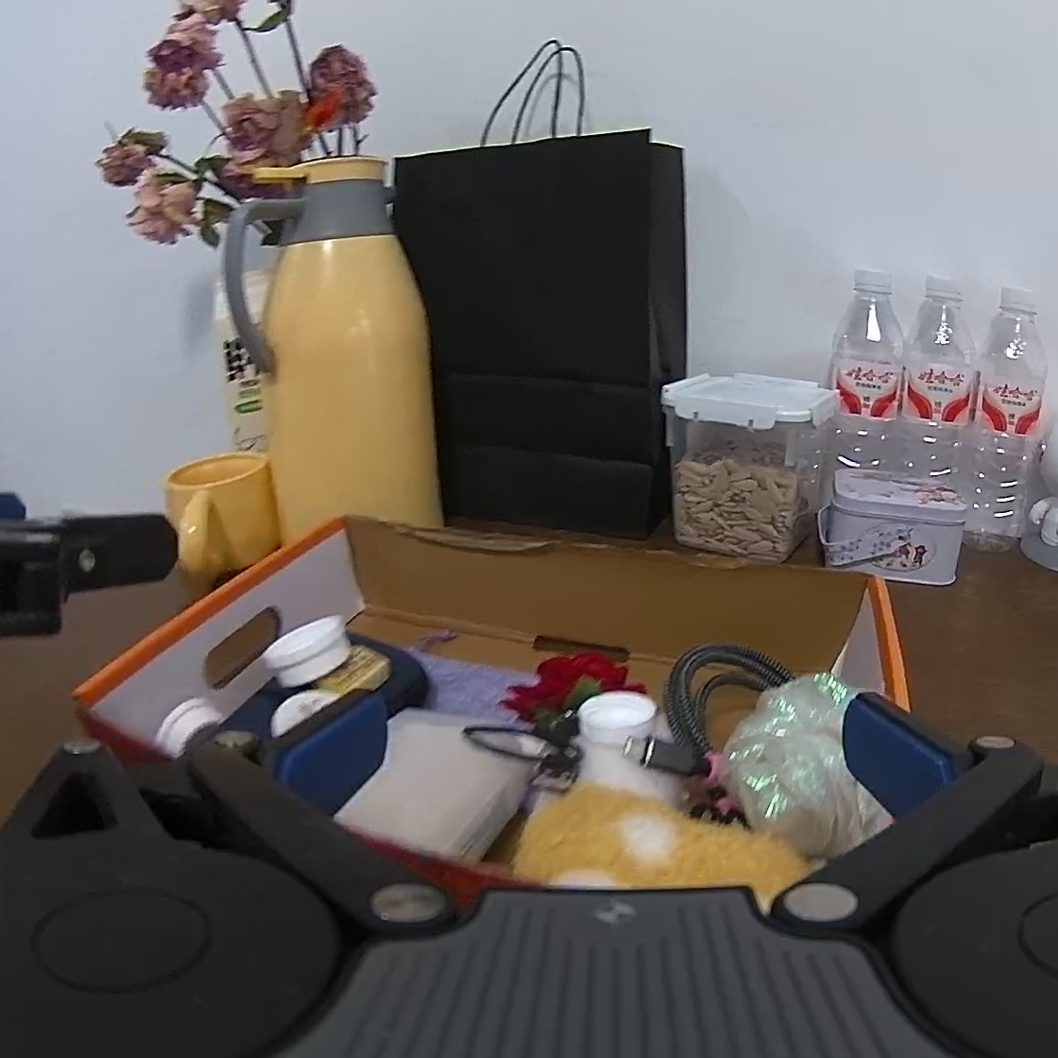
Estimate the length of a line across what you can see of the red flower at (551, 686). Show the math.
True size ≈ 5.5 cm
Endpoints: (503, 699), (625, 668)
Size in pixels = sqrt((625 - 503)^2 + (699 - 668)^2) = 126 px
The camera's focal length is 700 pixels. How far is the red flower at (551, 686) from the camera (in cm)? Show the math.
Distance from the camera = focal length * true size / size in pixels = 700 * 5.5 / 126 = 30.6 cm
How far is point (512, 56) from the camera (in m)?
0.56
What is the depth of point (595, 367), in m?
0.54
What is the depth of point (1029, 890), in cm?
5.2
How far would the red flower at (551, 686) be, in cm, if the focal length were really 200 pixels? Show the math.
Distance from the camera = focal length * true size / size in pixels = 200 * 5.5 / 126 = 8.7 cm
